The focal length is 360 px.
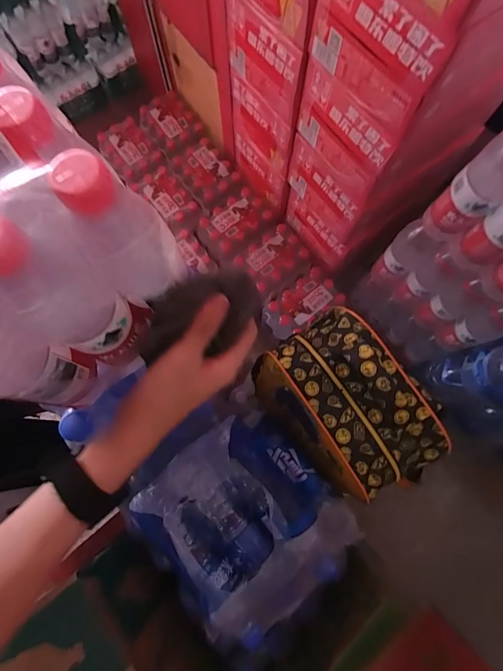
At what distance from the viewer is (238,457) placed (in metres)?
0.47

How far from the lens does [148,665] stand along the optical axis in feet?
1.48

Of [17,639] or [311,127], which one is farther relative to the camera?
[311,127]

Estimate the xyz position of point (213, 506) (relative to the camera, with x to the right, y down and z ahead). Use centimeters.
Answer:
(-5.0, 22.1, 46.4)

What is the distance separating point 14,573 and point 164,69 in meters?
1.53

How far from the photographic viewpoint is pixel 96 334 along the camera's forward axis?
27.2 centimetres

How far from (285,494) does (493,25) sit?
28.65 inches

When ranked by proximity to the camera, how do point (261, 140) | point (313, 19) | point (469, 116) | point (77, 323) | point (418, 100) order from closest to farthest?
point (77, 323)
point (418, 100)
point (313, 19)
point (469, 116)
point (261, 140)

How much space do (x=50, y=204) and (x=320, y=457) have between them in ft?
1.65

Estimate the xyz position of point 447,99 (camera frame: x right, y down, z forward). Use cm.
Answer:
(34.6, -41.6, 63.3)

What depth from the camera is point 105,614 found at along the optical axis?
432mm

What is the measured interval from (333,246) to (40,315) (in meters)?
0.96

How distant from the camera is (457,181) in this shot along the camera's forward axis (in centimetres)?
63.0

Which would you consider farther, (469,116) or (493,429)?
(493,429)

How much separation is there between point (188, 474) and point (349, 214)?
725 mm

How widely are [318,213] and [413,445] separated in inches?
28.47

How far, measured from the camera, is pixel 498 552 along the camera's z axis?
1.04 meters

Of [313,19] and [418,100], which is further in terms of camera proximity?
[313,19]

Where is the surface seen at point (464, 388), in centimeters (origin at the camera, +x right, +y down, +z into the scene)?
(60.5, 15.1, 102.0)

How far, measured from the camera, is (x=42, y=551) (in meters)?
0.25

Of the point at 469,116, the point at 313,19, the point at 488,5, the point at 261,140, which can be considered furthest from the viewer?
the point at 261,140

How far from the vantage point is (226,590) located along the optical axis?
0.43 metres

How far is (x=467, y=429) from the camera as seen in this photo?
3.715 feet
